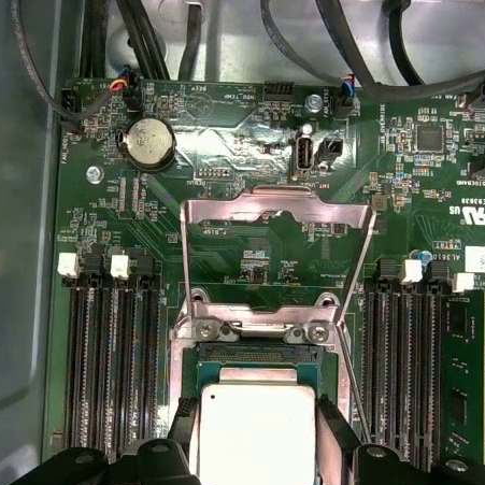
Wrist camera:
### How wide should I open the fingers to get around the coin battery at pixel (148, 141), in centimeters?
About 2.2 cm, judging by the image.

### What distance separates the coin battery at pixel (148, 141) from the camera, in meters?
The depth is 0.180 m.

